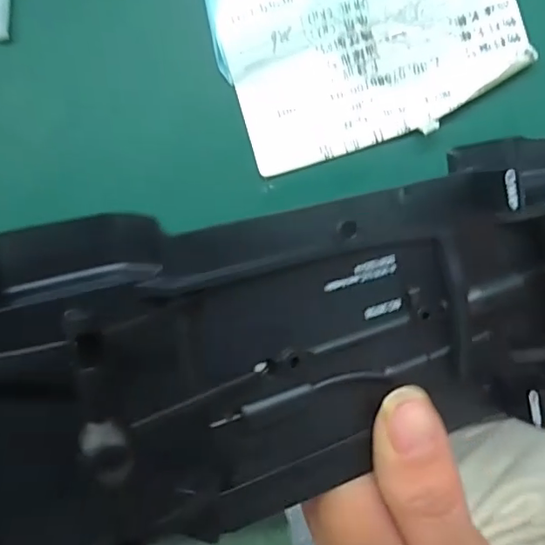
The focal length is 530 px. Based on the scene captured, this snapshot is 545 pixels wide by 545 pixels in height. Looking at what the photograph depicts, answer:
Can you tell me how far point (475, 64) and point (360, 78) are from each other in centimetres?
3.8

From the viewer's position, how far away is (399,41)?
0.181m

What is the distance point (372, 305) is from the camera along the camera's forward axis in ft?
0.434

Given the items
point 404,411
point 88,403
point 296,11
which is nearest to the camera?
point 88,403

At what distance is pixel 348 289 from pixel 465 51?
0.106 meters

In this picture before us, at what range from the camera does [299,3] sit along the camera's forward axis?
0.582 feet

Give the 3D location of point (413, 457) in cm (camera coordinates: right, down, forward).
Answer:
(3.2, 4.2, 13.0)

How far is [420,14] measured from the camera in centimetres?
18.0

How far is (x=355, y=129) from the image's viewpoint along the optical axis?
0.606 feet

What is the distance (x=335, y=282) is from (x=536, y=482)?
216 millimetres

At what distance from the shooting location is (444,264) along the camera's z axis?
137 millimetres

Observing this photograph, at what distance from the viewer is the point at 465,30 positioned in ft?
0.590

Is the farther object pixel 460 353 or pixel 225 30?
pixel 225 30

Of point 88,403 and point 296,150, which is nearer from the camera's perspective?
point 88,403

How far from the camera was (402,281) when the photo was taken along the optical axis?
135mm

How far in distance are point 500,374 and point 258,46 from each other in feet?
0.425

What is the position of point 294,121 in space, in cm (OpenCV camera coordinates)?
(0.8, -5.4, 18.7)

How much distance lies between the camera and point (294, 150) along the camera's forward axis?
18.7 centimetres

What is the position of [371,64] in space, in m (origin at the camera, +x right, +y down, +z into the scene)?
(0.035, -0.073, 0.183)

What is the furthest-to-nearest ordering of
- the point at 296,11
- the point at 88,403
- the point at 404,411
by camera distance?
the point at 296,11 → the point at 404,411 → the point at 88,403

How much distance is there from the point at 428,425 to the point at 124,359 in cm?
7.4

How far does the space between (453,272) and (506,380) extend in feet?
0.122
